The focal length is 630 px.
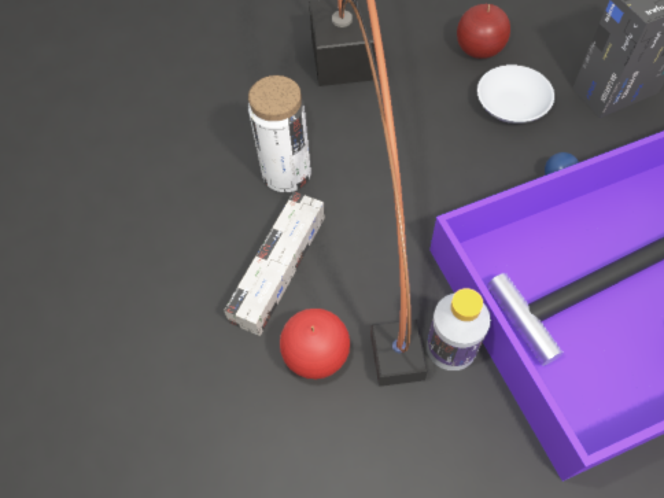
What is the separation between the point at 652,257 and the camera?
2.427 ft

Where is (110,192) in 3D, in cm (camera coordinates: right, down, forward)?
(-29.5, -7.5, 84.4)

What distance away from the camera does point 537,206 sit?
0.786m

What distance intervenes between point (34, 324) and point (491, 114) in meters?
0.642

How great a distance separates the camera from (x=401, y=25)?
3.241ft

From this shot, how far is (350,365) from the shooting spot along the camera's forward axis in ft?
2.336

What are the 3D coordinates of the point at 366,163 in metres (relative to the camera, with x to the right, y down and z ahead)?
(0.047, -0.114, 0.855)

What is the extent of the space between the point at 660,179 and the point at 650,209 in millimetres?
52

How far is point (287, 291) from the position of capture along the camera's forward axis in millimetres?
762

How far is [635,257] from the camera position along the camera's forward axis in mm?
739

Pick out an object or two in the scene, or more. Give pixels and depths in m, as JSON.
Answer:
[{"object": "box", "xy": [641, 40], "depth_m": 0.767}, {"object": "bowl", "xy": [515, 93], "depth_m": 0.904}]

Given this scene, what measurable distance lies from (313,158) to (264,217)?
0.113m

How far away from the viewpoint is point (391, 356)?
26.76 inches

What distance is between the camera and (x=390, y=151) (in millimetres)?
544
